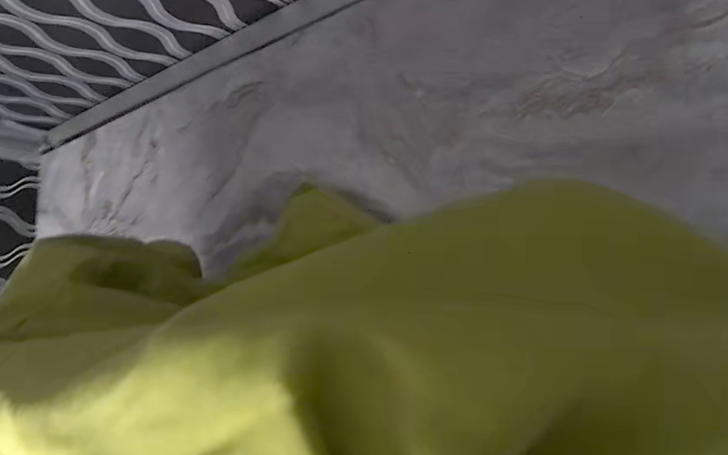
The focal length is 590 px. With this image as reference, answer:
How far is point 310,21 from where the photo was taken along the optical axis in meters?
0.433

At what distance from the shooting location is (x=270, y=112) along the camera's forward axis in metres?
0.441

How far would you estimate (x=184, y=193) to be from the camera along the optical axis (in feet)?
1.655

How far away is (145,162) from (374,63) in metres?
0.277

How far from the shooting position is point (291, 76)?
16.87 inches

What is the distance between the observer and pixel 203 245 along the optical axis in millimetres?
481

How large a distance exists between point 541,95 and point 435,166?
0.235ft

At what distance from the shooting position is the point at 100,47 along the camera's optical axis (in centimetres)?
55.4

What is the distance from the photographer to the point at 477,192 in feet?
1.043

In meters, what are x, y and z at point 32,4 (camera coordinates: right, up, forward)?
(-0.271, 0.172, 0.488)

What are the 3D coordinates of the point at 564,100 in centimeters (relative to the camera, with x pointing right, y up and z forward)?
(10.1, 6.1, 29.1)

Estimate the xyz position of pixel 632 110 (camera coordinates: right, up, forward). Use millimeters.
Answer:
(126, 52, 268)

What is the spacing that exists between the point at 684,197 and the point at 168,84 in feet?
1.526

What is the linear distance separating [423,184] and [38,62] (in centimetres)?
44.3

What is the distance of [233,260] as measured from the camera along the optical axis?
0.453m

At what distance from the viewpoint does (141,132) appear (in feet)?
1.853

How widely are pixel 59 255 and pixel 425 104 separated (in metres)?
0.213
